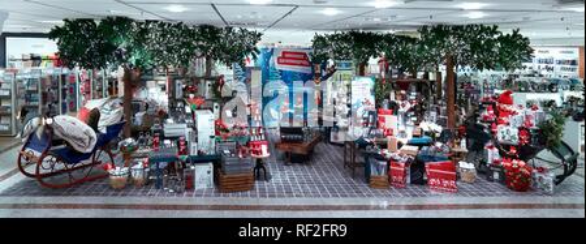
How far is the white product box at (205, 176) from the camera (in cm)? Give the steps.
Edges: (204, 163), (204, 189)
Physical size ~ 36.6 cm
Apparent size = 189 - 163 = 26 px
Focal length ~ 530 px
Distance from the camera = focal length * physical size / apparent size = 530 * 36.6 / 26 = 746.1 cm
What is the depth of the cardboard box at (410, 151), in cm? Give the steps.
Edges: (399, 150), (418, 152)
Physical size ~ 28.2 cm
Apparent size = sqrt((418 - 399)**2 + (152 - 150)**2) = 19 px
Distance from the camera = focal length * physical size / apparent size = 530 * 28.2 / 19 = 786.6 cm
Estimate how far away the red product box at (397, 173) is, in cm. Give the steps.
Edges: (398, 161), (397, 187)
Physical size ~ 37.2 cm
Apparent size = sqrt((398 - 397)**2 + (187 - 161)**2) = 26 px
Distance from the camera = focal length * physical size / apparent size = 530 * 37.2 / 26 = 758.3 cm
